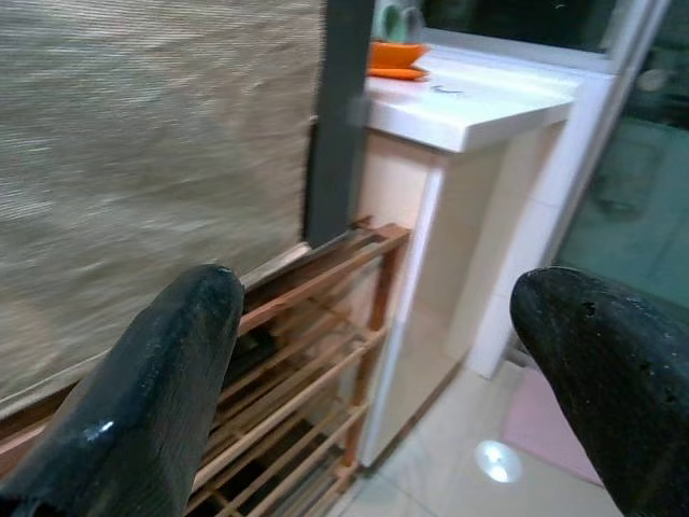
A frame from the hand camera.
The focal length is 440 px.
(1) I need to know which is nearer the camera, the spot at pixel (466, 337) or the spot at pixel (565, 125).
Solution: It looks like the spot at pixel (565, 125) is nearer.
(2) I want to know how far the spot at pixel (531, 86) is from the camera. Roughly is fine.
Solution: Roughly 0.94 m.
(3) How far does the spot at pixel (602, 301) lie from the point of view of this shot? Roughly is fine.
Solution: Its depth is about 0.07 m.
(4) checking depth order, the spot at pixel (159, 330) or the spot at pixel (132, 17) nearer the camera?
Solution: Should be the spot at pixel (159, 330).
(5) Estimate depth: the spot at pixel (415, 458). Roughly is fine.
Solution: I'd say 1.01 m.
